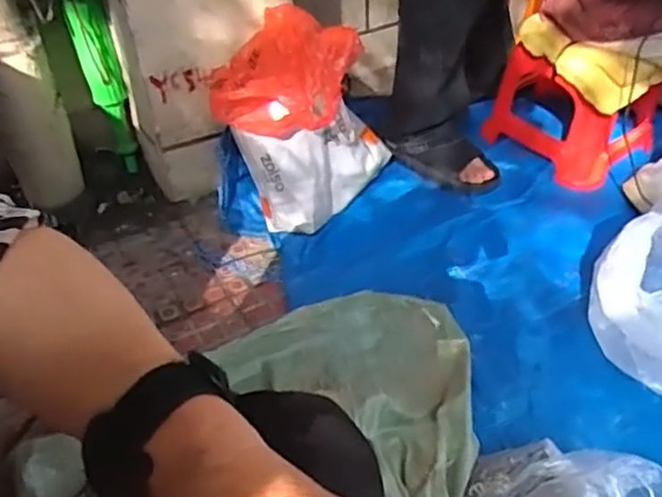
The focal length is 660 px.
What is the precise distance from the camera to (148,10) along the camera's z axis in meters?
1.081

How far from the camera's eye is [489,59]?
1.356 metres

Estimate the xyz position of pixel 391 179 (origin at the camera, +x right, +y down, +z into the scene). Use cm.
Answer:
(12.4, -14.0, 132.2)

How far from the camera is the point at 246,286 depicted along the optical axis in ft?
3.789

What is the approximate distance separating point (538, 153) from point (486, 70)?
0.680ft

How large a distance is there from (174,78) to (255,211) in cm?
29.2

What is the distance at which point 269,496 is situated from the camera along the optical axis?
0.686 feet

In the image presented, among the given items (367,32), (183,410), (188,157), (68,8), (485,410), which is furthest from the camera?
(367,32)

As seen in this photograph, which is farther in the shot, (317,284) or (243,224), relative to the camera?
(243,224)

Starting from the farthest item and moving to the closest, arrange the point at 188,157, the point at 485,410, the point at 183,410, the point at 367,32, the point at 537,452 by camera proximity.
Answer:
the point at 367,32 → the point at 188,157 → the point at 485,410 → the point at 537,452 → the point at 183,410

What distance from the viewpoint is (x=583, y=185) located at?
1358 mm

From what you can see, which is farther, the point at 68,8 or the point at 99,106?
the point at 99,106

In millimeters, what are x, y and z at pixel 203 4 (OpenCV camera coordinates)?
(-212, -408, 1106)

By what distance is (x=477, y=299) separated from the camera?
1118 millimetres

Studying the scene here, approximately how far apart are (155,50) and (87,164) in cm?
30.4

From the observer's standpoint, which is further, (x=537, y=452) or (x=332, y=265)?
(x=332, y=265)

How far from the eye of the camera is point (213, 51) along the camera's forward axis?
117.5 centimetres

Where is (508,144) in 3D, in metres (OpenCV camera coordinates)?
(0.387, -0.226, 1.409)

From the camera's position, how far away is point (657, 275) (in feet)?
3.632

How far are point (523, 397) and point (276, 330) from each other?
38.4 centimetres

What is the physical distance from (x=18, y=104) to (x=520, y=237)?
0.916 meters

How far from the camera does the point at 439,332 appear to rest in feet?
3.284

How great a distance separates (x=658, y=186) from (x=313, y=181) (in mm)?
664
